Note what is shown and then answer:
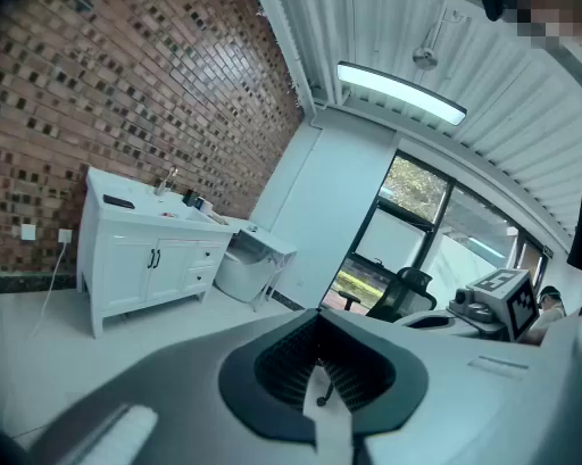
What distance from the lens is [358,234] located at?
2.13 m

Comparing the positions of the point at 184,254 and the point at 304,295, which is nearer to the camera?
the point at 184,254

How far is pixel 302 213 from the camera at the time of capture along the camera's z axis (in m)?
2.15

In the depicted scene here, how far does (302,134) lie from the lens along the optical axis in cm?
222.1

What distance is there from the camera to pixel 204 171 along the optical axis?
1435 millimetres

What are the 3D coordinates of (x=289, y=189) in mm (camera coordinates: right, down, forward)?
(-30, -571, 2239)

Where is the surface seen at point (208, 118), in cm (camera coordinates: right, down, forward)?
(-68.4, -89.1, 118.7)

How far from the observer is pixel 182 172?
1.26 m

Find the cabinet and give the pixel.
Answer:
(143, 263)

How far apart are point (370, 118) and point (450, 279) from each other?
8.237 ft

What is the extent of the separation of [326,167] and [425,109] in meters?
1.29

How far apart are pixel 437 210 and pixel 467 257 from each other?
0.85 m

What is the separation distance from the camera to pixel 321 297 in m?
2.03

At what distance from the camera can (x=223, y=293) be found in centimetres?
182.2

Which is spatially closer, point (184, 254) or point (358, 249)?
point (184, 254)

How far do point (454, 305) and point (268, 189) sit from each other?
7.718 feet

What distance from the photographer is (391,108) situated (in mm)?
1703
